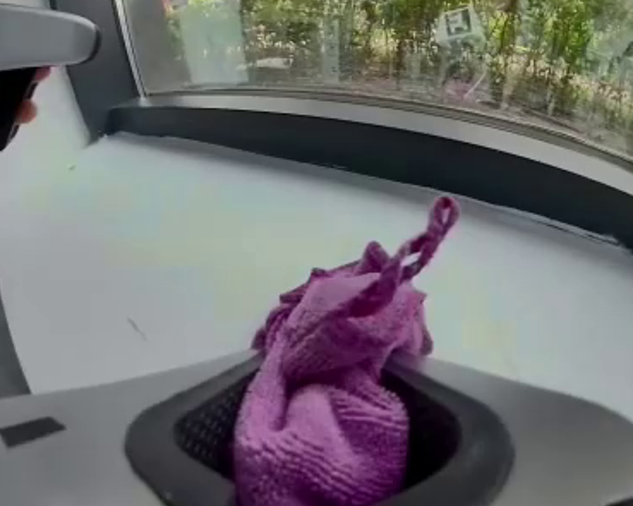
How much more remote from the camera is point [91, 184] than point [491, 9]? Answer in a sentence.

Measured from the camera, point [91, 184] sits behind point [491, 9] by 13.1 cm.

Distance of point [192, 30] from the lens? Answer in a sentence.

The camera sees point [192, 30] at a depth of 29.8 cm.

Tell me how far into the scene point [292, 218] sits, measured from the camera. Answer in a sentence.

Looking through the camera, point [292, 218] is about 20.2 cm away.

